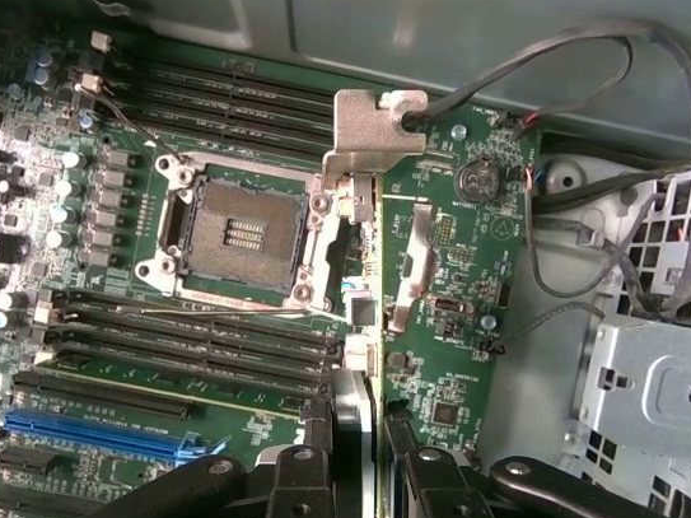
Give the depth of the spot at <642, 470> relative to the camera.
The distance from the camera to the spot at <642, 470> comes out to 23.3 cm.
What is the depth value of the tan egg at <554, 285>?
I can't answer that: there isn't a tan egg in the photo.
Which is nearer in depth, the cpu socket at <229, 229> or the spot at <337, 430>?
Of the cpu socket at <229, 229> and the spot at <337, 430>, the one in front from the camera's view is the spot at <337, 430>.
